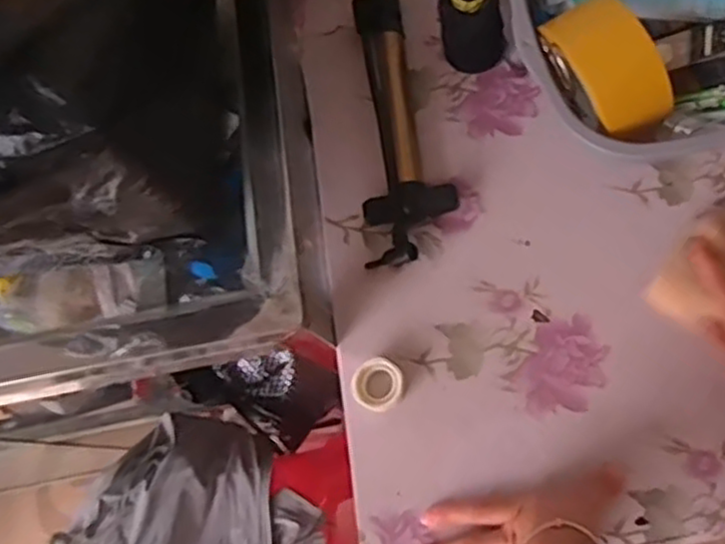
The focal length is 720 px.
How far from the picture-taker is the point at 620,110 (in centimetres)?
54.7

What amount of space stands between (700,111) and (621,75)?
90 millimetres

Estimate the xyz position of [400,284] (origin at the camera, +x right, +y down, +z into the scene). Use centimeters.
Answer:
(3.7, 1.0, 65.4)

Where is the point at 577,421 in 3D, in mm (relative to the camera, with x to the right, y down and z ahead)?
(183, 125, 598)

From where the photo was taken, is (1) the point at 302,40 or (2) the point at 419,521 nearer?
(2) the point at 419,521

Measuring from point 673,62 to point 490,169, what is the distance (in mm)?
192

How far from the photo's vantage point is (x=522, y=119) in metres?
0.67

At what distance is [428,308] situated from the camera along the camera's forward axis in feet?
2.12

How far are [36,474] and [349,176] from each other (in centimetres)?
96.0

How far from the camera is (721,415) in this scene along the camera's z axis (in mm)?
576

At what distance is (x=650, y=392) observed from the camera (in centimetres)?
59.3

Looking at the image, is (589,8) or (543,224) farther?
(543,224)

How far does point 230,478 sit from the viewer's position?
0.93 metres

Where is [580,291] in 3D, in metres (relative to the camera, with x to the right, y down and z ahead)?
(0.196, 0.017, 0.623)

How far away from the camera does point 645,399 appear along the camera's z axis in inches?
23.34

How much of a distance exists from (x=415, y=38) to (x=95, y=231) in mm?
357

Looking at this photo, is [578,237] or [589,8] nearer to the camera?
[589,8]

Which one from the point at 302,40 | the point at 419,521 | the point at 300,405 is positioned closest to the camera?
the point at 419,521

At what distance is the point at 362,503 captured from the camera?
2.034 feet

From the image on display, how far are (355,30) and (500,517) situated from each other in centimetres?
47.7

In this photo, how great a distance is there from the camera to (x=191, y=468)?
0.92 m

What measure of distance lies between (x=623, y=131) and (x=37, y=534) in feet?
4.23

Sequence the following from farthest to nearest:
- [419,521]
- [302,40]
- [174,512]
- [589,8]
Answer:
[174,512]
[302,40]
[419,521]
[589,8]
